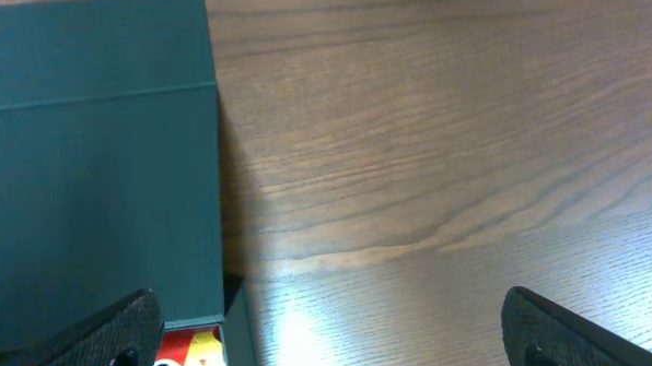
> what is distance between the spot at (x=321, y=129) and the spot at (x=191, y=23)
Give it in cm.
~13.5 cm
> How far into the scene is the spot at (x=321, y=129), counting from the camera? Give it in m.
Close to 0.302 m.
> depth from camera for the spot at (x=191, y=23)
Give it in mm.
It's 287 mm away.
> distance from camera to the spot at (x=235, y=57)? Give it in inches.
Depth: 11.5 in.
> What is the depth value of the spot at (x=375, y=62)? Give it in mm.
Approximately 300 mm.
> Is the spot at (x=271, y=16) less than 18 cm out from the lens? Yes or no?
no
